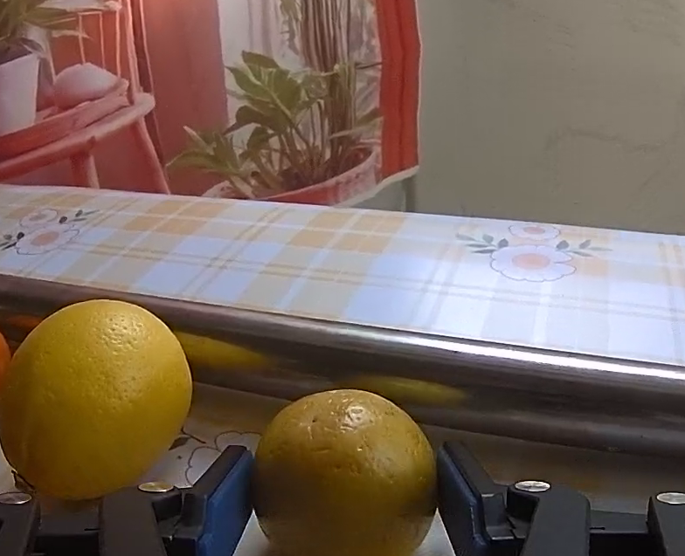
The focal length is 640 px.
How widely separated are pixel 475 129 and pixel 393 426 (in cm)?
118.0

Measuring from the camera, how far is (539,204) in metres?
1.273

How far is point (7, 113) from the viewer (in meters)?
0.673

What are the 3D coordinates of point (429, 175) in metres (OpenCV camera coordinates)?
(0.174, -0.205, 1.296)

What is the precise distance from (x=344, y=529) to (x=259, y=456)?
0.078 feet

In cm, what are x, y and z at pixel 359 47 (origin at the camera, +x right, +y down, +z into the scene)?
(2.7, -36.6, 99.3)

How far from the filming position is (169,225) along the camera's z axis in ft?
1.164

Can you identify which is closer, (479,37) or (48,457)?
(48,457)

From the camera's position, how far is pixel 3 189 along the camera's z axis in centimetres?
45.0

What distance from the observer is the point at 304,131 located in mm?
980

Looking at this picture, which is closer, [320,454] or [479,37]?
[320,454]

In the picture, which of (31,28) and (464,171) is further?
(464,171)

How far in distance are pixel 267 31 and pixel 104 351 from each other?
2.639 feet

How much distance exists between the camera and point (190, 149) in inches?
34.36

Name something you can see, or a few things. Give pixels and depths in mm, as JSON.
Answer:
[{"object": "big yellow citrus", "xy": [93, 398], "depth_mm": 161}, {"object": "long steel pole", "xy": [550, 376], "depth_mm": 176}, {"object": "small yellow-green citrus", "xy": [344, 481], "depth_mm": 118}]

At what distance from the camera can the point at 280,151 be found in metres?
0.967

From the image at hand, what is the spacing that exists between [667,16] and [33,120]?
3.457 ft

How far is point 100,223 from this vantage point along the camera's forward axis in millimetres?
365
